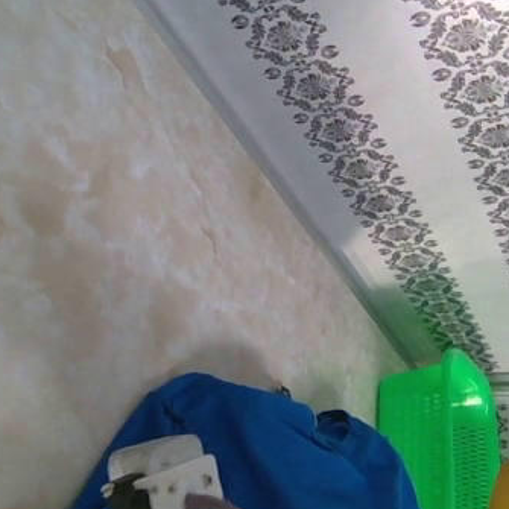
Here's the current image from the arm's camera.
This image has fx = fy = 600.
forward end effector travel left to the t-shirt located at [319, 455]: 11.6 in
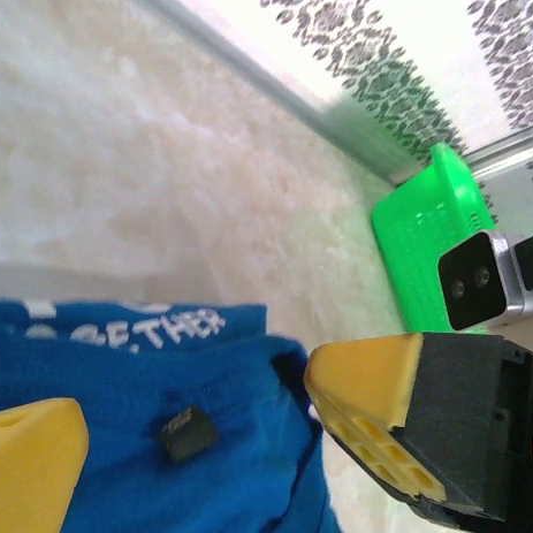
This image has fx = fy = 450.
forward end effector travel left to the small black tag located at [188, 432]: 1.2 in
